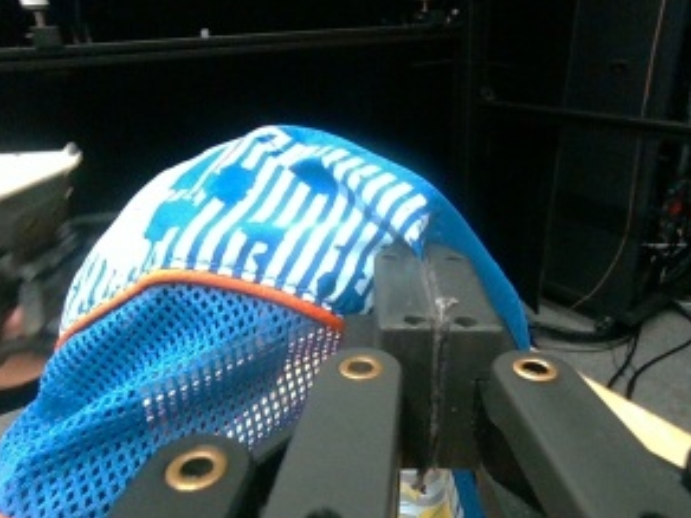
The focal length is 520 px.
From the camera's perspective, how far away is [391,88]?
143.7cm

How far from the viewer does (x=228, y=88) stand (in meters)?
1.220

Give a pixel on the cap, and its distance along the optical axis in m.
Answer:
(256,251), 0.129 m

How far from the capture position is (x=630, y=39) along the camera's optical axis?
4.051 feet

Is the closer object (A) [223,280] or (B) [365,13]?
(A) [223,280]

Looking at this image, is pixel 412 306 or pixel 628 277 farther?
pixel 628 277

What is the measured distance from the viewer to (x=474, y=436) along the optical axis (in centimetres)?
8.3

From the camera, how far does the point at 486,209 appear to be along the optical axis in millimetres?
1687

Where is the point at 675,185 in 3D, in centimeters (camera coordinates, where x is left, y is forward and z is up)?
(-118.1, 178.7, 26.3)

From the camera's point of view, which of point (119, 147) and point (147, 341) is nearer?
point (147, 341)

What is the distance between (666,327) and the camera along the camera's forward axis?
173.6 centimetres

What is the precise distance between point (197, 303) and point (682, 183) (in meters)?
2.080

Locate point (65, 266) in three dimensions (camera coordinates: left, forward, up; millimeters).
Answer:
(173, 324, -4)

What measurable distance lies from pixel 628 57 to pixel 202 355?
144.9cm

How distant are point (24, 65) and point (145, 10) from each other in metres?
0.266

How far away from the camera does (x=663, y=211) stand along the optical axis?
1.749m

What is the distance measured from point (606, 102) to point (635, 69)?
10.3 cm

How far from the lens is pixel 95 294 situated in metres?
0.132
